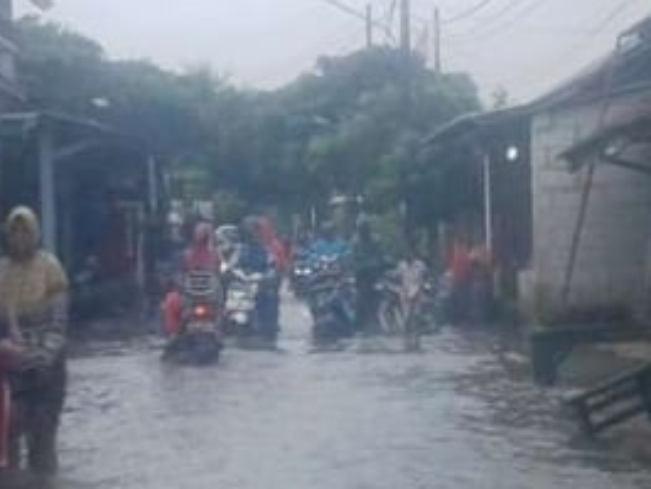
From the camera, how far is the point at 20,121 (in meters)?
28.3

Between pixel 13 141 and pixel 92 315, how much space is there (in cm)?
476

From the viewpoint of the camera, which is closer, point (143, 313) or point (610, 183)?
point (610, 183)

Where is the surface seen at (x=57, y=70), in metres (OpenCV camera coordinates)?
(-6.97, -4.55, 53.17)

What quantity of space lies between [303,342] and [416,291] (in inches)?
69.8

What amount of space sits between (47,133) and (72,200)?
821cm

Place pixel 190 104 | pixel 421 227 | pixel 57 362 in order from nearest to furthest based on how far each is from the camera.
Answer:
pixel 57 362 → pixel 421 227 → pixel 190 104

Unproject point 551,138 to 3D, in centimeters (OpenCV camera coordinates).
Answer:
(308, -144, 2844)

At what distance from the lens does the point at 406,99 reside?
4669 centimetres

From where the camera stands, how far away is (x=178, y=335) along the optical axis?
23.2 metres

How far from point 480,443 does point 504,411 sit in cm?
228

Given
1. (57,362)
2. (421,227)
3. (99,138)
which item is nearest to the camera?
(57,362)

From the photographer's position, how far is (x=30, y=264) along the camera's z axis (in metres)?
12.7

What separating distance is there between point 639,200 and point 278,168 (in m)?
37.1

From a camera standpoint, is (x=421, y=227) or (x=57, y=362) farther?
(x=421, y=227)

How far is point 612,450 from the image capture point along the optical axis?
13604 mm

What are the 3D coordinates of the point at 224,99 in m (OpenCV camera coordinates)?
(-3.13, -4.52, 63.91)

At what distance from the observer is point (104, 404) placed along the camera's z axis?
18139mm

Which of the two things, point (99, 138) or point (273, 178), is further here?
point (273, 178)

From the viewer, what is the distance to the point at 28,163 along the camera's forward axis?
108 ft

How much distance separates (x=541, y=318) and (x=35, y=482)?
16.3 m

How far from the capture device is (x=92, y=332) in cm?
3069

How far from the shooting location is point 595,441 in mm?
14189
